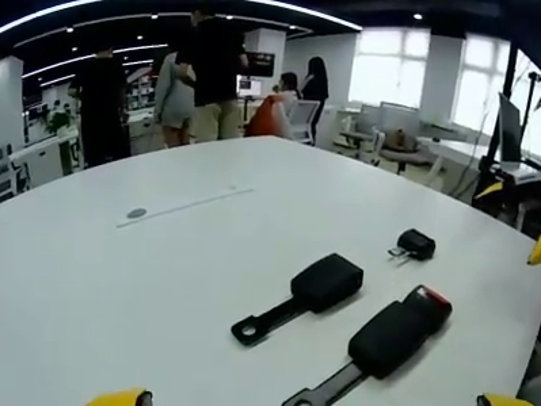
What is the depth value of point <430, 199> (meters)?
0.617
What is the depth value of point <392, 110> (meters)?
3.195
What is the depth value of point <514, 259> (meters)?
0.385
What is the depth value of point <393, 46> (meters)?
4.315
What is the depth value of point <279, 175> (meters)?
0.683
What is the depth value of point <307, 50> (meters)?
5.765
